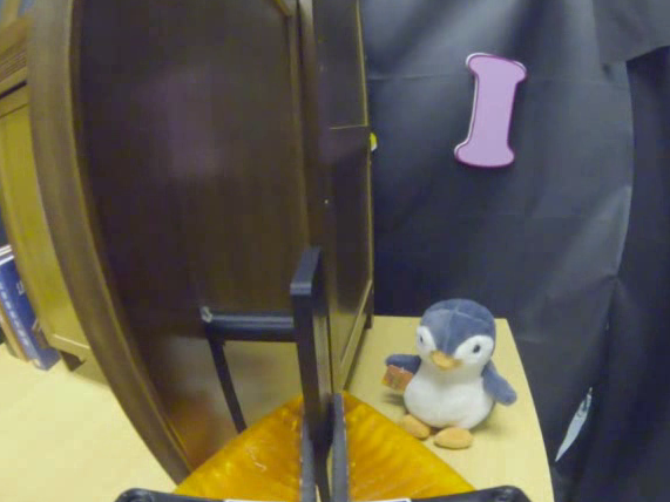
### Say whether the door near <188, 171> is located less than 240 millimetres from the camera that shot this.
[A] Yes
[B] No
[A]

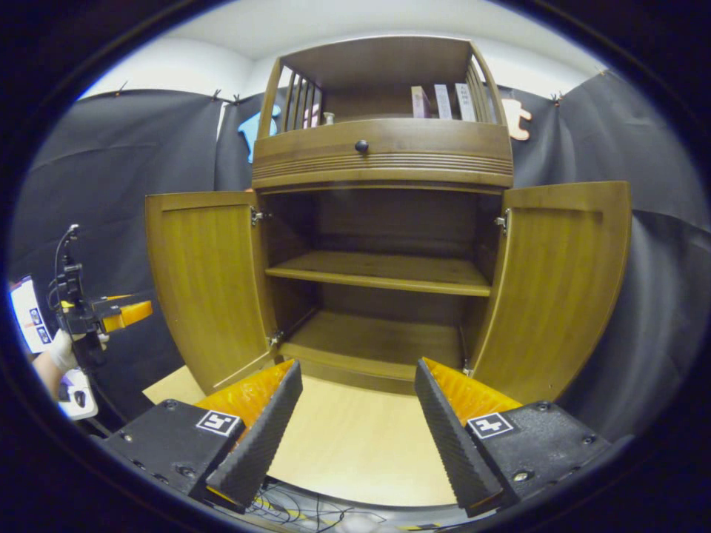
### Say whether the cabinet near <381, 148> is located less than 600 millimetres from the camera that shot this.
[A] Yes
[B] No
[A]

